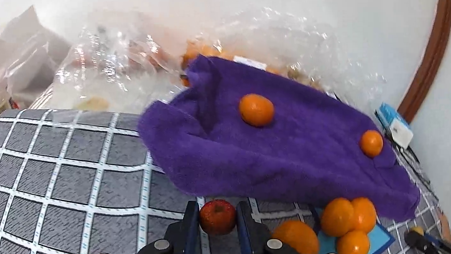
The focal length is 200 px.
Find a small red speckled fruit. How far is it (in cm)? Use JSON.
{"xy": [217, 215], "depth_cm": 10.4}
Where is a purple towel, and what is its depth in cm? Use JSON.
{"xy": [307, 156], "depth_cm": 20.9}
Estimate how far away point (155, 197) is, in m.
0.136
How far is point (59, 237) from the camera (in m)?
0.094
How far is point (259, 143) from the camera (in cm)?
20.2
